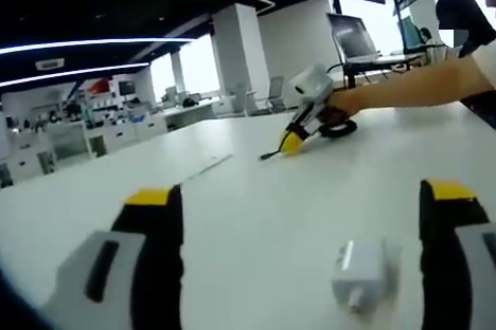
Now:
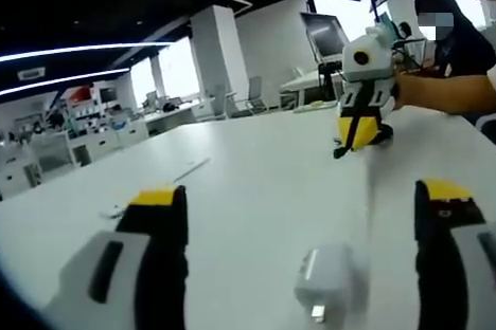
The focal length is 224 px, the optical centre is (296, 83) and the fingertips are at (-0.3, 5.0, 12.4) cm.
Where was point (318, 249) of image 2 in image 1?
[354, 240]
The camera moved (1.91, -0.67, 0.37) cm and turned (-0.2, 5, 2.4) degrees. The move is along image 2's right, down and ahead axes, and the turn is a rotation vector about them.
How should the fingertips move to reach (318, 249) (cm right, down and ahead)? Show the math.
Same point in image 1: (354, 240)
Lens distortion: too large to triangulate
Estimated depth ~ 13.7 cm
Right of the camera ~ 1.7 cm
Down from the camera ~ 12.8 cm
Offset = (right, down, depth) - fingertips = (1.7, 12.8, 13.7) - (-0.3, 5.0, 12.4) = (2.0, 7.8, 1.3) cm
Would closing now pinch that exact spot? no
